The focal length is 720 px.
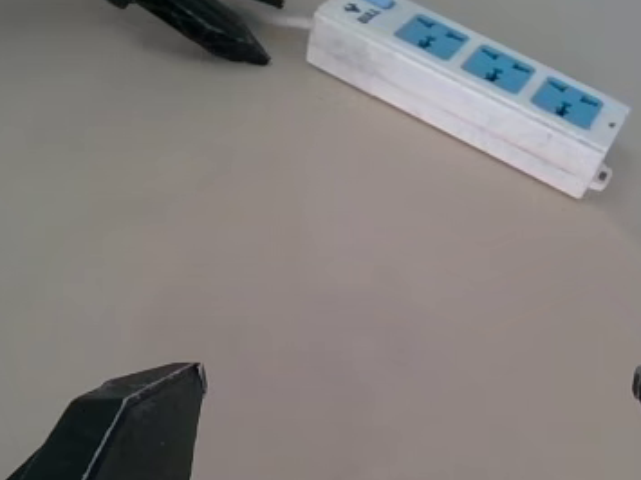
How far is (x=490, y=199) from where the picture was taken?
383 mm

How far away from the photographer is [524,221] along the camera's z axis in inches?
14.84

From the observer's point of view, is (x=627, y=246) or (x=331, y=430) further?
(x=627, y=246)

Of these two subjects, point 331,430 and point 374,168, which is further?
point 374,168

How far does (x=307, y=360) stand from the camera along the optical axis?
0.946 feet

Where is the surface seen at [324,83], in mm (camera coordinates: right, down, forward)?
(3, -89, 421)

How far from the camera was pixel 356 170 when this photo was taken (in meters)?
0.378

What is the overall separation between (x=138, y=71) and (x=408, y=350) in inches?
8.42

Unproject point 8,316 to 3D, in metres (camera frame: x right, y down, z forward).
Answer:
(-0.120, 0.030, 0.280)

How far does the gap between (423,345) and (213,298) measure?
0.092 m

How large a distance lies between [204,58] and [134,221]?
0.133 metres

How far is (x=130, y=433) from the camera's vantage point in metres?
0.074

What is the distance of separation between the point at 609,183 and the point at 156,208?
0.252 meters

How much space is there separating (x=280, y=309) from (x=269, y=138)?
113mm

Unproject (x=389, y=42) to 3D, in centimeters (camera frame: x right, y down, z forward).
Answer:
(3.6, -10.2, 38.0)

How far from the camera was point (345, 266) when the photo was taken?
1.087ft

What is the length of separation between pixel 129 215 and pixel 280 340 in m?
0.092

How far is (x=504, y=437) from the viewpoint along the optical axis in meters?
0.280

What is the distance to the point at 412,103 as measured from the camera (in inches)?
15.28

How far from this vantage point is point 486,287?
0.341 meters
